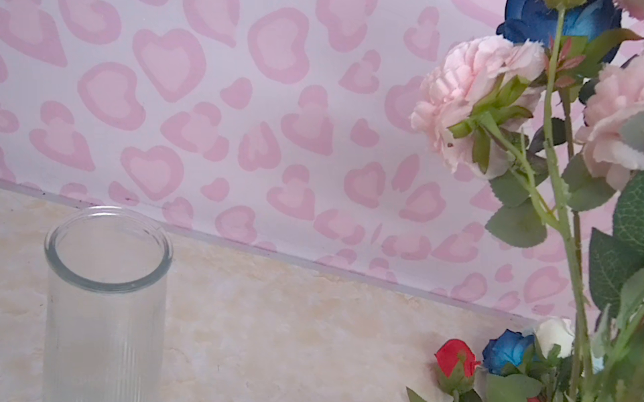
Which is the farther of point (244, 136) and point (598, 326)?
point (244, 136)

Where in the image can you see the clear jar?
[105, 343]

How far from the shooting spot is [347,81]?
1.767 feet

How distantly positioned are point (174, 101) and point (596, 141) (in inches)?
17.91

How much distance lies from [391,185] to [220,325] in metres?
0.277

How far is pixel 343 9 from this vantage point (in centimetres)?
50.1

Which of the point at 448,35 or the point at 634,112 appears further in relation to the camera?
the point at 448,35

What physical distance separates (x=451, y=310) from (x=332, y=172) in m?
0.272

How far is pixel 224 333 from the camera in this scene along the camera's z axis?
49.2 cm

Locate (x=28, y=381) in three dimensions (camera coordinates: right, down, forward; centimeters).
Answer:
(-25.3, 14.8, 38.6)

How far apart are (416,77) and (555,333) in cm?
36.2

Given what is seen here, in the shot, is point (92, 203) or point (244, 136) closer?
point (244, 136)

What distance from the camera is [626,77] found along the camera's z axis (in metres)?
0.186

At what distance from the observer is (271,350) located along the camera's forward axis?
49.5cm

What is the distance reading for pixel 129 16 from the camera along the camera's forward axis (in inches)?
19.65

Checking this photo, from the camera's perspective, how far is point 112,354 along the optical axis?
0.910ft

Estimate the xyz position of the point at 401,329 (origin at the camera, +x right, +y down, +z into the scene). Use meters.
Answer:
(0.109, 0.166, 0.593)

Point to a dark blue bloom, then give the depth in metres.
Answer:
[597, 10], 0.257 metres

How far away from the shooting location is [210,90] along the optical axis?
21.18 inches
